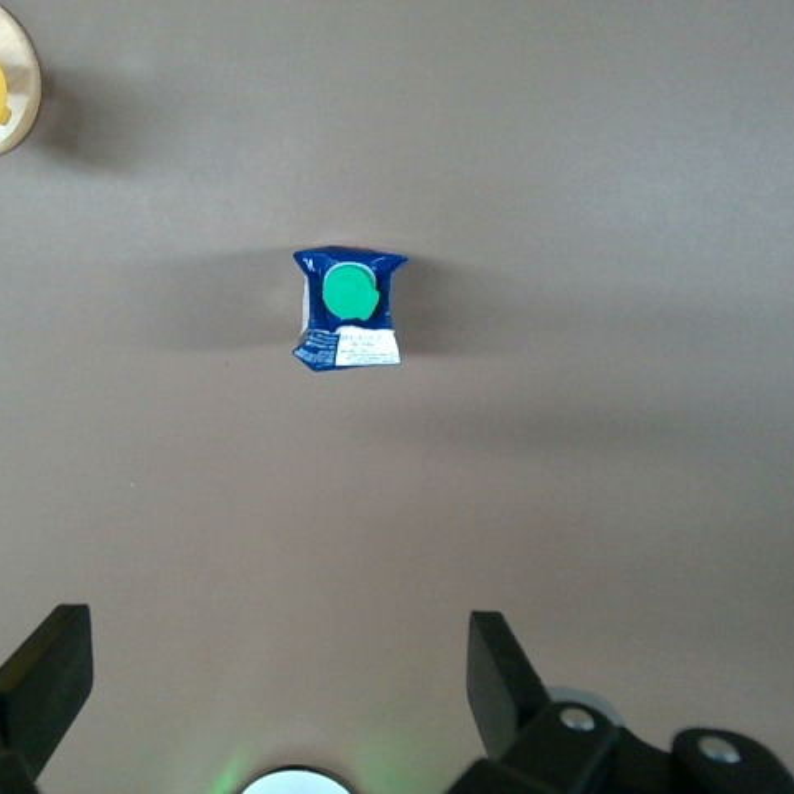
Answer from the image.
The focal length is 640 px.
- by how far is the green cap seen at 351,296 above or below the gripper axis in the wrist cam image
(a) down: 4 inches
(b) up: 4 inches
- (b)
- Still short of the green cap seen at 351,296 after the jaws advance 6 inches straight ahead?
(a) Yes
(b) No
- (a)
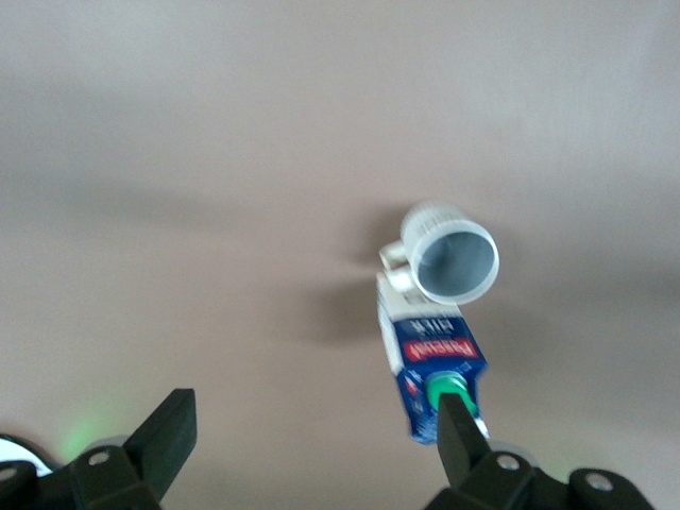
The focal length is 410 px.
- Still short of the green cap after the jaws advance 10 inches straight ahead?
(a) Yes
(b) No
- (b)
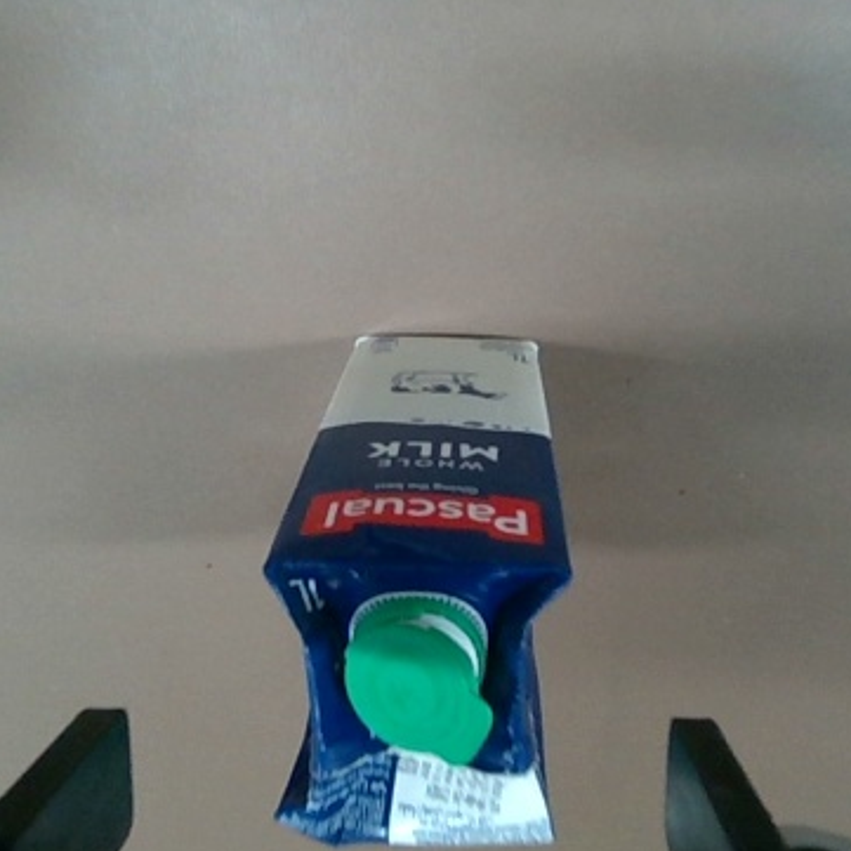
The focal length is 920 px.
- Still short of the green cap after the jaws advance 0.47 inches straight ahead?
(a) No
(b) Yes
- (b)
